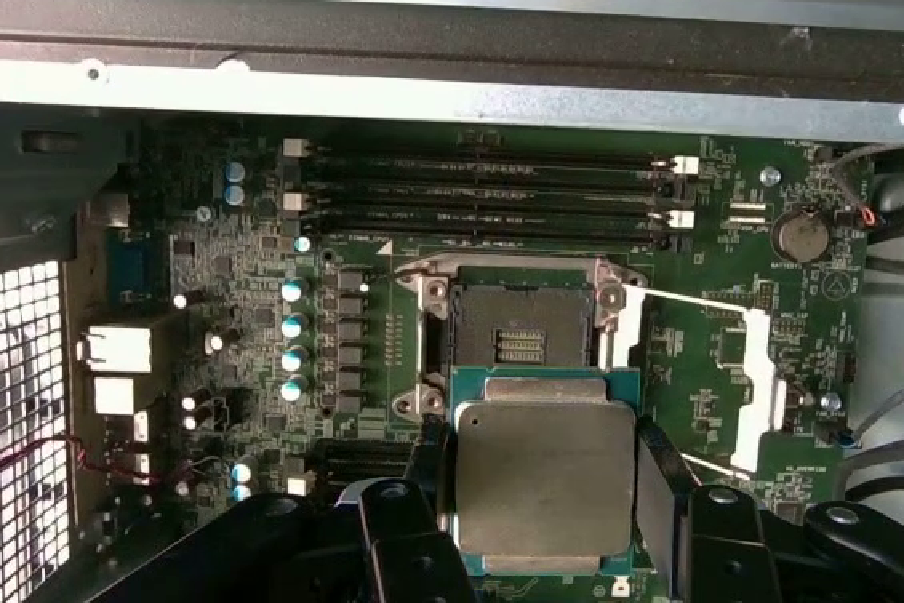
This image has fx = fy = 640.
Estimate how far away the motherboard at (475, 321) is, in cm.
26.8
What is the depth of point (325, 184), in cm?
25.3
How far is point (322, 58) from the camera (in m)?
0.104
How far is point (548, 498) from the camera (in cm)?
14.8
